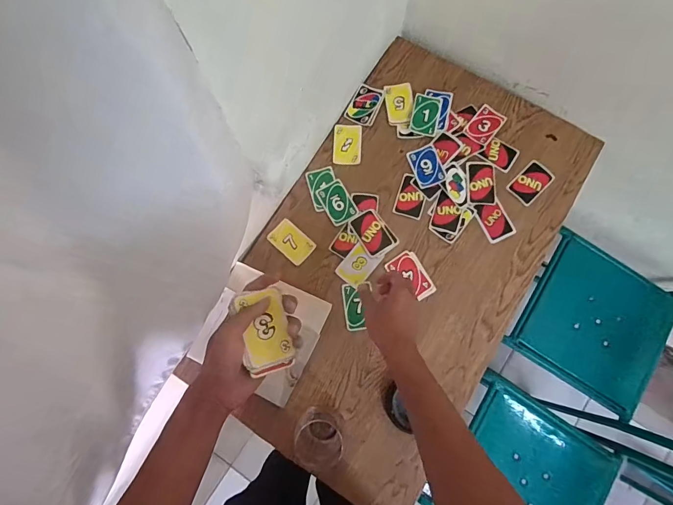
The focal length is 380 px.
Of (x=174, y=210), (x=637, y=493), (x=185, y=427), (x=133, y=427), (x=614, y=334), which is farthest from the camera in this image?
(x=637, y=493)

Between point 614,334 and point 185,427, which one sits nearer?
point 185,427

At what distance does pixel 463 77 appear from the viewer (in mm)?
777

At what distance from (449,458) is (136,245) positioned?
14.95 inches

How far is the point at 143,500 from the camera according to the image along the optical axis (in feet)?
1.158

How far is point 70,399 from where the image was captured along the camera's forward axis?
13.30 inches

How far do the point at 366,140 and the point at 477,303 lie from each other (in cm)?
38.1

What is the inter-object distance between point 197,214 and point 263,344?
17.1cm

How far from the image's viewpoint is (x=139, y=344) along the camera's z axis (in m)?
0.397

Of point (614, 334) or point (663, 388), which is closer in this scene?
point (614, 334)

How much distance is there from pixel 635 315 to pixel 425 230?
616 mm

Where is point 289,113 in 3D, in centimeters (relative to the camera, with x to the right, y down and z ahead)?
(-6.9, -20.4, 56.1)

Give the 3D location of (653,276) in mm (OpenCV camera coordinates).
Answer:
(781, 59, 940)

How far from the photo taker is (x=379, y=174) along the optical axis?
75.3 centimetres

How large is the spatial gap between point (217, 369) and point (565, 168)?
2.360 feet

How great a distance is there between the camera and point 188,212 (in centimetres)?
34.8

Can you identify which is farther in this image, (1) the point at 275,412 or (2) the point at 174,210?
(1) the point at 275,412

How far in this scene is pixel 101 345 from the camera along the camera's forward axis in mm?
352

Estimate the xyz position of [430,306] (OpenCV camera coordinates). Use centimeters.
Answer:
(17.1, 9.9, 69.6)

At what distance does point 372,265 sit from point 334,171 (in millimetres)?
204

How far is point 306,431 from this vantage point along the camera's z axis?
638mm

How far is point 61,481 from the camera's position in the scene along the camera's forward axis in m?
0.303

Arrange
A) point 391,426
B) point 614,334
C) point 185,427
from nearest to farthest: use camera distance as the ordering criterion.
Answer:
point 185,427
point 391,426
point 614,334
